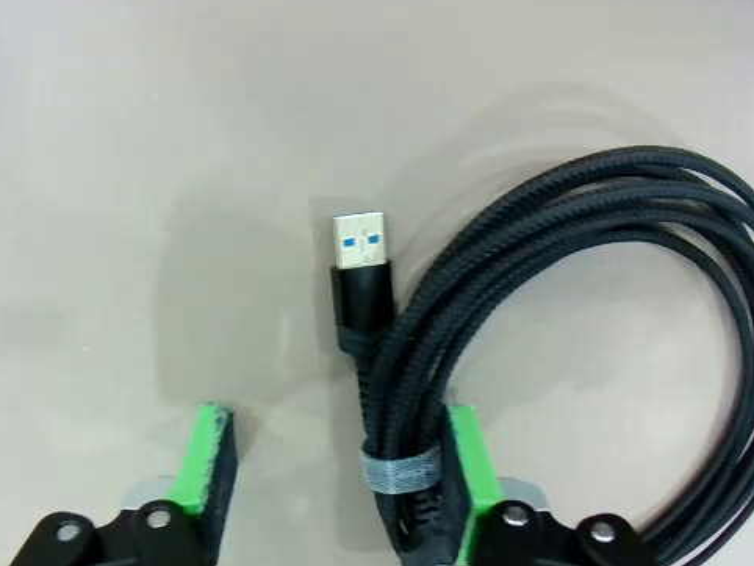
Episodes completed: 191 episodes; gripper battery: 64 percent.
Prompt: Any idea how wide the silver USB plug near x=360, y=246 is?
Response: About 1.2 centimeters, judging by the image.

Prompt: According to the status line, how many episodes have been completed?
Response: A total of 191 episodes have been completed.

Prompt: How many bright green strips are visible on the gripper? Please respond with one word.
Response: Two

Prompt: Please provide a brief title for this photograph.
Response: Coiled cable beside gripper jaws

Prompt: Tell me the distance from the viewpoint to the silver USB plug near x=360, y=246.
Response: The depth is 12.8 centimeters.

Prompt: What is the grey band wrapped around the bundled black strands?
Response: It is a strap that holds the coiled cable together.

